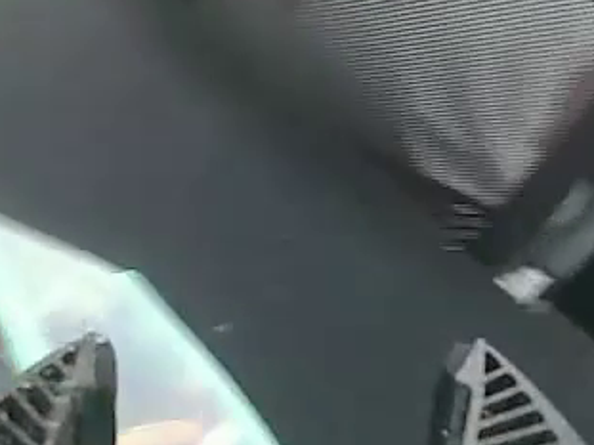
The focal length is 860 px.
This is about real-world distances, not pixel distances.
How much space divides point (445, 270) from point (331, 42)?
0.232m

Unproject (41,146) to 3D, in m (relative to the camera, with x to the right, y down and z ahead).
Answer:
(-0.128, -0.038, 0.422)

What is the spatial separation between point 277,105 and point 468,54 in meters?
0.147

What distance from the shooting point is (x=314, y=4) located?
632mm

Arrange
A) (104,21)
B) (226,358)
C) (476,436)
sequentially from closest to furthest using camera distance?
(476,436) < (226,358) < (104,21)

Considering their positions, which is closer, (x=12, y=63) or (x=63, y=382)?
(x=63, y=382)

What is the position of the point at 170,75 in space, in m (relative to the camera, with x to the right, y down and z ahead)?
(-0.074, -0.086, 0.501)

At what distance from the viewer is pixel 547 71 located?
0.562 metres

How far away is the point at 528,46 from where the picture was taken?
559 mm

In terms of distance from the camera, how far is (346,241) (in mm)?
464

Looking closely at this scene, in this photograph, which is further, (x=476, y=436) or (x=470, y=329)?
(x=470, y=329)

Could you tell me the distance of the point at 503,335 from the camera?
1.514 ft

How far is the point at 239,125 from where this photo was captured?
0.495 meters

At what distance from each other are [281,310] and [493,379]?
0.996 feet

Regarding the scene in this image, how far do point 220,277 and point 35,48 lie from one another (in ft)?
0.572

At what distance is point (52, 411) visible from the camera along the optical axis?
108 millimetres

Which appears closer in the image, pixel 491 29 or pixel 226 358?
pixel 226 358

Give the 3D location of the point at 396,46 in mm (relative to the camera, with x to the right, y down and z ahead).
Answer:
(69, -123, 615)

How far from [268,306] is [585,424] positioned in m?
0.169

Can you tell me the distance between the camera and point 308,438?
370 millimetres

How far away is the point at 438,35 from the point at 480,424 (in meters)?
0.516

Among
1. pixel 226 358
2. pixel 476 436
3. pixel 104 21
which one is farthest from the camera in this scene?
pixel 104 21

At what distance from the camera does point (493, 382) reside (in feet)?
0.367
